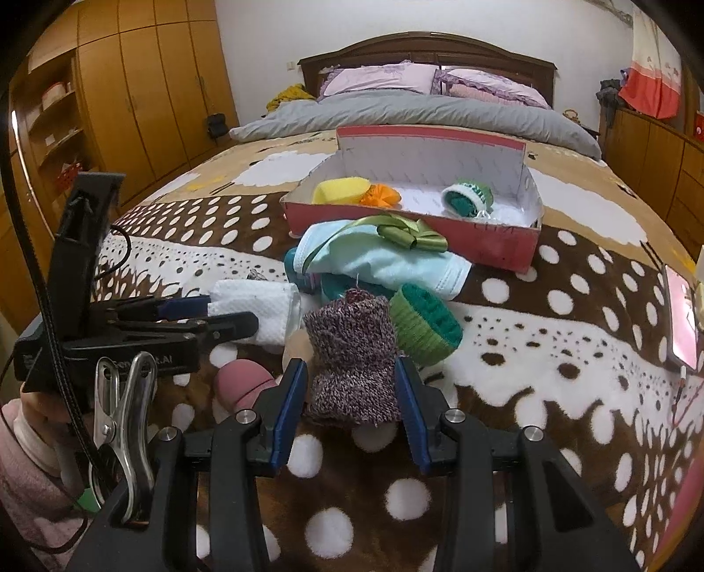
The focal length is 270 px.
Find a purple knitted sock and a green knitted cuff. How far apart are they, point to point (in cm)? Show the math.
Purple knitted sock: at (352, 357), depth ≈ 12.7 cm
Green knitted cuff: at (422, 325), depth ≈ 14.1 cm
Difference in the image plane ≈ 4.0 cm
Depth difference = 14.1 - 12.7 = 1.4 cm
Distance = sqrt(difference in the image plane^2 + depth difference^2) = sqrt(4.0^2 + 1.4^2) = 4.2 cm
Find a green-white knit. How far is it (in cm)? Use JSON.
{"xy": [466, 198], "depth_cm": 27.1}
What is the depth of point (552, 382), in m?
0.146
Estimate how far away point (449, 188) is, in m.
0.279
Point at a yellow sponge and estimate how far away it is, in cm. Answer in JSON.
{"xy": [341, 188], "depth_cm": 26.9}
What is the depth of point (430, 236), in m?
0.185
